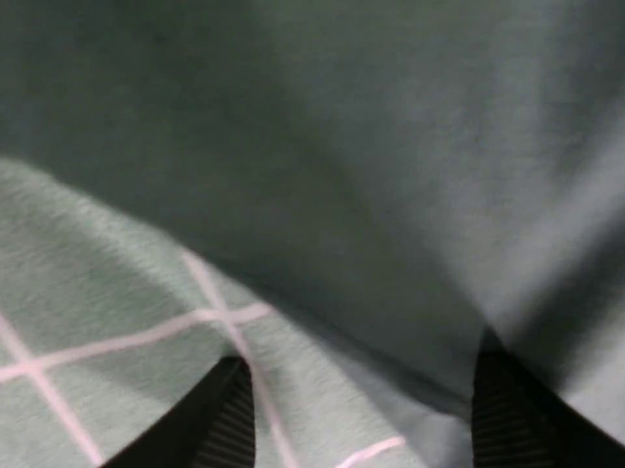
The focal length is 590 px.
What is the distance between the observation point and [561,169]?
0.321ft

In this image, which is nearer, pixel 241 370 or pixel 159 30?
pixel 159 30

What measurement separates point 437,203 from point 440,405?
5.2 cm

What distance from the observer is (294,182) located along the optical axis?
0.097 metres

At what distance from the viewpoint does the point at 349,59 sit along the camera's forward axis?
0.086 meters

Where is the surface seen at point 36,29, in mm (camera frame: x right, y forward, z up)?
(-38, 86, 29)

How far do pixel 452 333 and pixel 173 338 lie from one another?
0.182 feet

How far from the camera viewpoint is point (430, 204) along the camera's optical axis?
3.95 inches

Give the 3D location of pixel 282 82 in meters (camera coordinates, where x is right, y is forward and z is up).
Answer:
(-0.004, 0.088, 0.022)

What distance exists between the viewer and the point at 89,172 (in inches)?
3.84

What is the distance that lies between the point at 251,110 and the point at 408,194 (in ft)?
0.096

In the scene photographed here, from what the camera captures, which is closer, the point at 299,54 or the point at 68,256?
the point at 299,54

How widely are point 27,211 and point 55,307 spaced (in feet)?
0.066

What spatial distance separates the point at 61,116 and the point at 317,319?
5.7 cm

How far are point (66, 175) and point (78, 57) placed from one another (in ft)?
0.065

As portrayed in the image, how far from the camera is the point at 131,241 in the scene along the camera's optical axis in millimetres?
106

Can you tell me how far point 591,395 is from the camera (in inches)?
5.03

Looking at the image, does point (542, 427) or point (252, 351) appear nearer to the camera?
point (542, 427)

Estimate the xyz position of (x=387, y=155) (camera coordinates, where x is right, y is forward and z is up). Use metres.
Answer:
(0.012, 0.095, 0.013)

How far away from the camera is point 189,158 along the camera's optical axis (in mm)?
97

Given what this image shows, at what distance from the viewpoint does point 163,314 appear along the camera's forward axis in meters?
0.115
